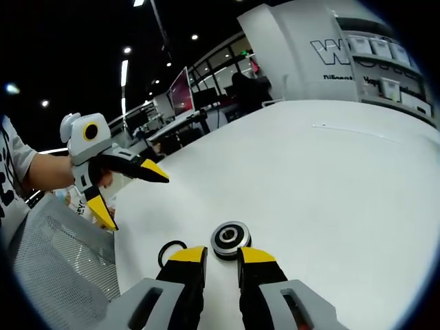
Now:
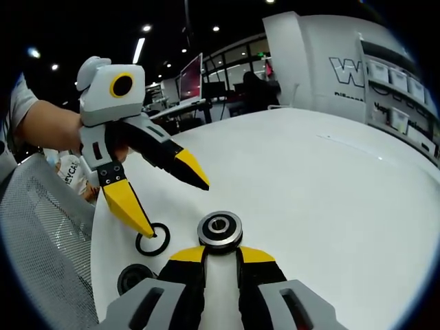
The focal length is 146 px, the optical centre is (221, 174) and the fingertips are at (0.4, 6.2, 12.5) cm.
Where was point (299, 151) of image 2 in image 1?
[297, 147]
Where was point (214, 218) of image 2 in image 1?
[223, 230]
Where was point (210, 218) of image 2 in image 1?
[220, 229]
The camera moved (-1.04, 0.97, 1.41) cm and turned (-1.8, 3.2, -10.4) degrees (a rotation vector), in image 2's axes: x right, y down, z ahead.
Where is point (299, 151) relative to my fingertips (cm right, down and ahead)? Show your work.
In image 1: (297, 147)
Lens distortion: too large to triangulate
Depth ≈ 27.2 cm
Right of the camera ≈ 16.3 cm
Down from the camera ≈ -4.9 cm
From the fingertips = (right, down, depth) - fingertips = (16.3, -4.9, 27.2) - (0.4, 6.2, 12.5) = (15.9, -11.1, 14.7) cm
Would closing now pinch that exact spot? no
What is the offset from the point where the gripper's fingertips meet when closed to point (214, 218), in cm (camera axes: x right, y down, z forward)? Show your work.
In image 1: (223, 230)
Lens distortion: small
Without the rotation = (223, 230) rotated by (1.8, -3.2, 10.4) degrees = (205, 224)
Parallax in x = 205 - 214 = -9 px, too small to triangulate
Depth ≈ 13.1 cm
Right of the camera ≈ -0.7 cm
Down from the camera ≈ 4.1 cm
From the fingertips = (right, down, depth) - fingertips = (-0.7, 4.1, 13.1) - (0.4, 6.2, 12.5) = (-1.1, -2.1, 0.6) cm
Would closing now pinch that exact spot? no
